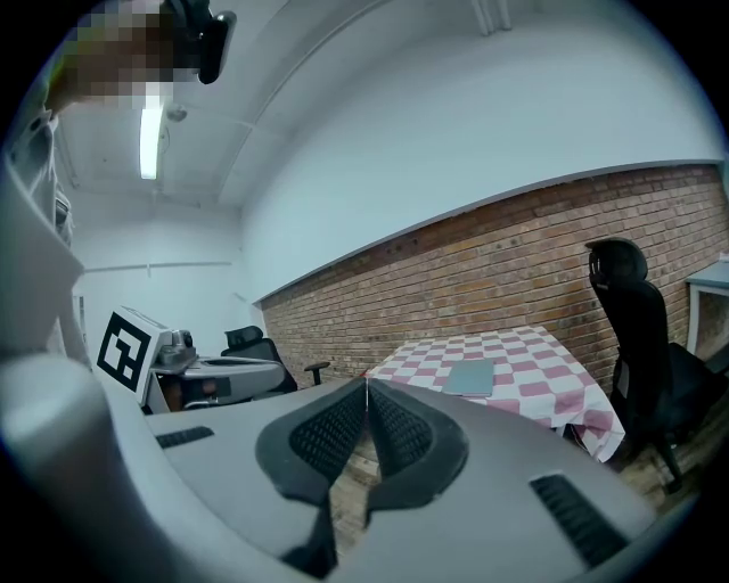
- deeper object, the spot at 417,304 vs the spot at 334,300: the spot at 334,300
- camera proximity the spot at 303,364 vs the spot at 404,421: the spot at 404,421
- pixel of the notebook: 468,377
